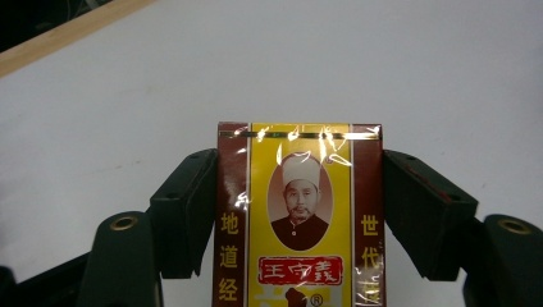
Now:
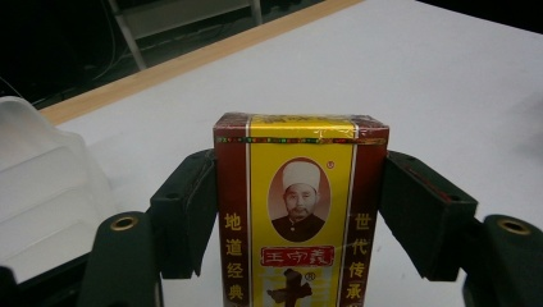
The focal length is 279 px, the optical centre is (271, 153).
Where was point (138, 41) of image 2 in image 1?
out of view
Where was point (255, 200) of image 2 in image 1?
moved
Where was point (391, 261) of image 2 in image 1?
hidden
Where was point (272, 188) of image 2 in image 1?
moved
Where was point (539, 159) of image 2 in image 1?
out of view
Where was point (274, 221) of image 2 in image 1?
moved
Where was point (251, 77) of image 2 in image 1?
[194, 24]
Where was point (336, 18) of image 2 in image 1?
out of view
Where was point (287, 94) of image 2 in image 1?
[240, 44]
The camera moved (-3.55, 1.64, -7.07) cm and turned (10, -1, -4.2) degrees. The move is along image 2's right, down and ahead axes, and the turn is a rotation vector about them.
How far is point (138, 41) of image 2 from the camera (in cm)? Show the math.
In image 1: out of view, so can't triangulate
Estimated depth: about 137.6 cm
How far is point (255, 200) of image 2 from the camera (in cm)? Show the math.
In image 1: it moved, so can't triangulate
Estimated depth: about 9.3 cm
